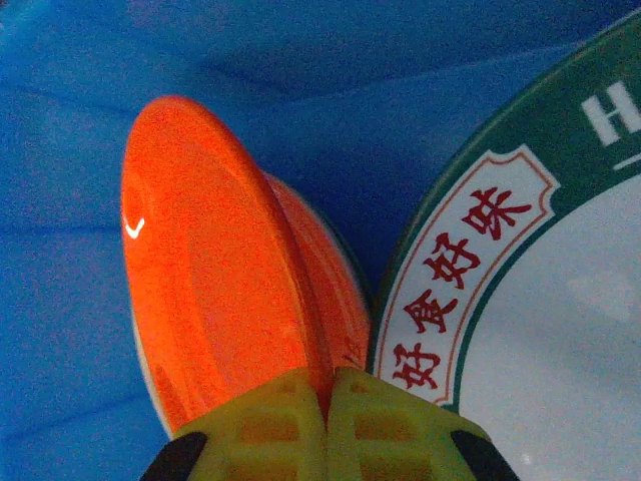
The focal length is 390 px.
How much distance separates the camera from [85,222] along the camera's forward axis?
0.626 ft

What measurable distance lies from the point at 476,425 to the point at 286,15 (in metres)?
0.10

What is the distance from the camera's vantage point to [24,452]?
0.593 feet

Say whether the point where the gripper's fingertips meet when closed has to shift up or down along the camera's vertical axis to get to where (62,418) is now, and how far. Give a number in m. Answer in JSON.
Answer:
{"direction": "down", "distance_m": 0.051}

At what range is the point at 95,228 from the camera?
194mm

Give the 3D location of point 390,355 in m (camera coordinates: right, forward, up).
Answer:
(0.019, 0.110, -0.031)

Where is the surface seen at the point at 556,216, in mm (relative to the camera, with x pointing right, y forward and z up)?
(55, 91, 6)

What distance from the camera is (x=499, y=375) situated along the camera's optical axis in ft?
0.35

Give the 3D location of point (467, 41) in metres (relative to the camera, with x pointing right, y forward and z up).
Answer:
(0.038, 0.103, 0.054)

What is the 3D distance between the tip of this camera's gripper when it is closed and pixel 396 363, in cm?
2.6

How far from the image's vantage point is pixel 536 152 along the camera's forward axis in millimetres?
87

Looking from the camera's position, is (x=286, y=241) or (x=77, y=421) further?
(x=77, y=421)

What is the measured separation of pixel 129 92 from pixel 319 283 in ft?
0.40

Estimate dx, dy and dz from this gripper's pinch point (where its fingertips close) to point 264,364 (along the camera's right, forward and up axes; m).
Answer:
(-0.024, 0.063, -0.013)

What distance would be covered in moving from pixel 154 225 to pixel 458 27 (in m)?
0.14

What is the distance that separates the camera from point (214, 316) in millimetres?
173

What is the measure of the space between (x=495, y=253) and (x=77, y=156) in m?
0.19

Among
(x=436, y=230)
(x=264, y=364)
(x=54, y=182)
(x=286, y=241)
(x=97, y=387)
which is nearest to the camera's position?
(x=286, y=241)

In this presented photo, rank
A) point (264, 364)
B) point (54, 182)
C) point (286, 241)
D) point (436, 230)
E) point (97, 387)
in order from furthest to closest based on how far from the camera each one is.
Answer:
point (97, 387)
point (54, 182)
point (264, 364)
point (436, 230)
point (286, 241)

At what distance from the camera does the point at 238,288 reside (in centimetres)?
15.9

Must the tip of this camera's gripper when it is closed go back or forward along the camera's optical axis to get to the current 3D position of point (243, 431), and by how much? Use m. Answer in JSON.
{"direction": "back", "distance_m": 0.026}

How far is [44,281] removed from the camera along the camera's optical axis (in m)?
0.18

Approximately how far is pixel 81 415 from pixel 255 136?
165mm

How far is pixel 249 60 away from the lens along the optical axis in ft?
0.41

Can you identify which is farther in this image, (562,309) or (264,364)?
(264,364)

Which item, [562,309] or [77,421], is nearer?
[562,309]
